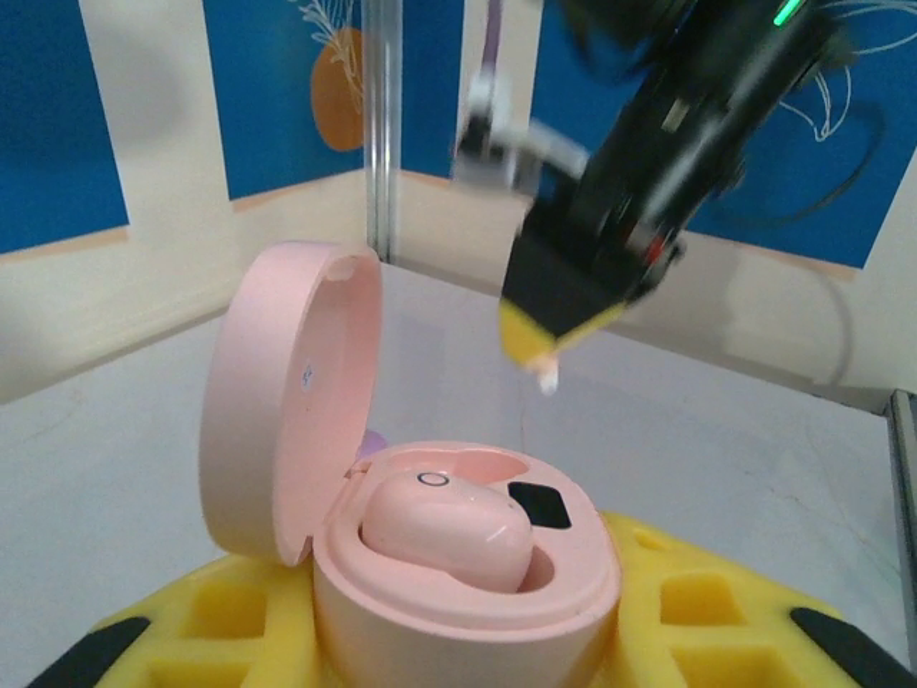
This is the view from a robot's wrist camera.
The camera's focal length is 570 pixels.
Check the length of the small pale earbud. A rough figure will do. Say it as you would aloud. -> Two centimetres
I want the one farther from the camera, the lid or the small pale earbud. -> The lid
